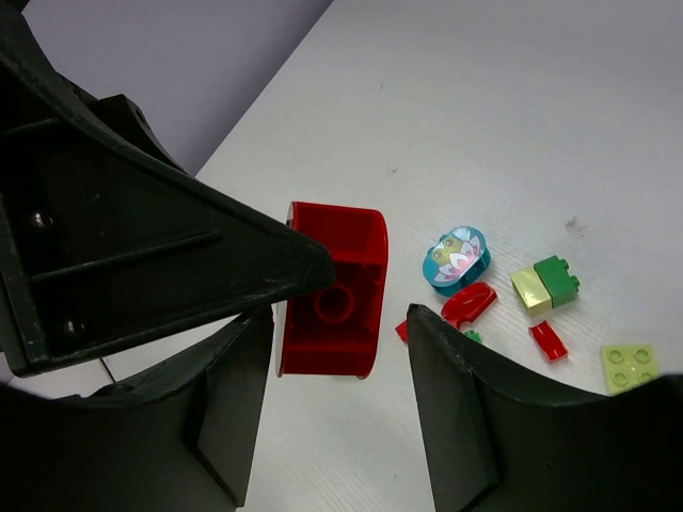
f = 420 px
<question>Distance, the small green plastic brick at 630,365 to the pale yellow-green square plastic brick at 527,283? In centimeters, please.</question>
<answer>8.8 cm</answer>
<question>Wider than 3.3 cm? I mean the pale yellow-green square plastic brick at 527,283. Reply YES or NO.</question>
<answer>NO</answer>
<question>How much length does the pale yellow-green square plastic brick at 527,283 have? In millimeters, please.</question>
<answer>40 mm</answer>
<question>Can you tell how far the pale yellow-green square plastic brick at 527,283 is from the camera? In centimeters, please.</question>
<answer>33.5 cm</answer>
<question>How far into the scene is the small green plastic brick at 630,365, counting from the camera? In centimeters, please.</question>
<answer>29.4 cm</answer>
